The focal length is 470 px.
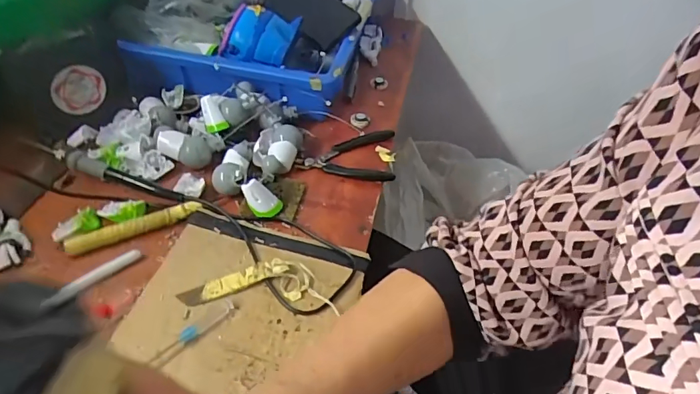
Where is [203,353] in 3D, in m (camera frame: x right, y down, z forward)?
(-0.123, 0.132, 0.399)

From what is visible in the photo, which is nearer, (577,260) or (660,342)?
(660,342)

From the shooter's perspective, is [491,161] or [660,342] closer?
[660,342]

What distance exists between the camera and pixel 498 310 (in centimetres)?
30.4

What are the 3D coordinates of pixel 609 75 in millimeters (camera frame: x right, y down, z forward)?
(373, -174, 681)

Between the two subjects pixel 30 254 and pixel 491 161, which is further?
pixel 491 161

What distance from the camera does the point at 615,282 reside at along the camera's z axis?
216 millimetres

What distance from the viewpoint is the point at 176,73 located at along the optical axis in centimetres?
61.0

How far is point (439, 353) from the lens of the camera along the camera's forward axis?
1.021 ft

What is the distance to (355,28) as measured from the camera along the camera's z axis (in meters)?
0.64

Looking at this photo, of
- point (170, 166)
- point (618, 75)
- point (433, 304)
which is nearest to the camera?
point (433, 304)

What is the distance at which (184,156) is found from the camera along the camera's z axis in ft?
1.79

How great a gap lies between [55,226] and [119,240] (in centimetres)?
6.8

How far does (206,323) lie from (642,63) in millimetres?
664

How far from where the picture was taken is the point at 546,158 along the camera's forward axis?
92.7 centimetres

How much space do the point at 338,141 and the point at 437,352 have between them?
1.169ft

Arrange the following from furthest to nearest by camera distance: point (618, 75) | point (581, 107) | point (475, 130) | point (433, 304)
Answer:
point (475, 130), point (581, 107), point (618, 75), point (433, 304)

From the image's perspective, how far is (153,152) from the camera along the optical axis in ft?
1.80

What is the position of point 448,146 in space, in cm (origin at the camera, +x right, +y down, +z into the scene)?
(17.8, -9.1, 85.9)

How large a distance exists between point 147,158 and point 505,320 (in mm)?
431

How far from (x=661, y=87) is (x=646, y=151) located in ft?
0.10

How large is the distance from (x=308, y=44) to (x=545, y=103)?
39.9cm

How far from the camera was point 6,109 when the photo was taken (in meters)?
0.54
